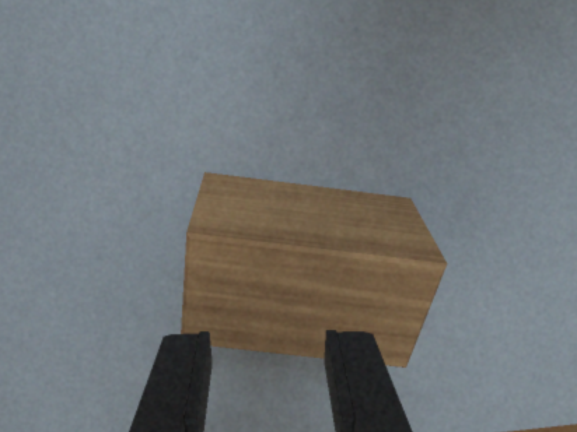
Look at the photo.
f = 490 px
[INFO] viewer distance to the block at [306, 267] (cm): 12
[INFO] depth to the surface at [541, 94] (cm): 15
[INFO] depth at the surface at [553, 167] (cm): 16
